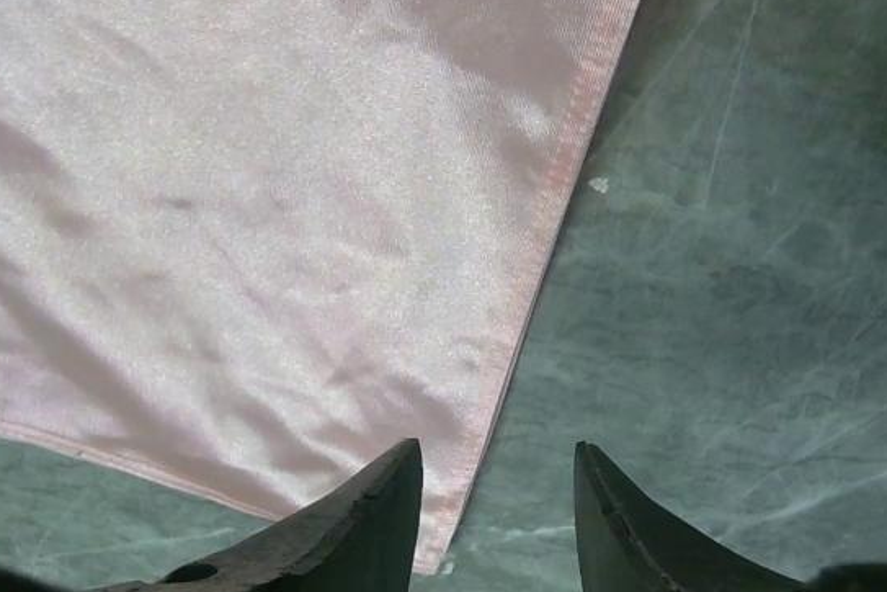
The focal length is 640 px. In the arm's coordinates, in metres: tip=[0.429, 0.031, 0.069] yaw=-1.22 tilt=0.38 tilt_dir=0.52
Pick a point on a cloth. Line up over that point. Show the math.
Cloth: pixel (273, 210)
Spot straight below the gripper: (513, 356)
Gap right in the picture ≈ -0.066 m
Gap up in the picture ≈ 0.043 m
Picture right, in the arm's axes = (cos(yaw), sin(yaw)) = (cos(-1.22), sin(-1.22)) = (0.344, -0.939)
Picture up, in the arm's axes = (-sin(yaw), cos(yaw)) = (0.939, 0.344)
Move = gap right * picture right + gap up * picture up = -0.066 * (0.344, -0.939) + 0.043 * (0.939, 0.344) = (0.018, 0.077) m
New position = tip + move = (0.429, 0.031) + (0.018, 0.077) = (0.447, 0.108) m
Length of the move = sqrt(0.018^2 + 0.077^2) = 0.079 m
Lined up before the move (within 0.02 m)? 0.079 >= 0.02, so no
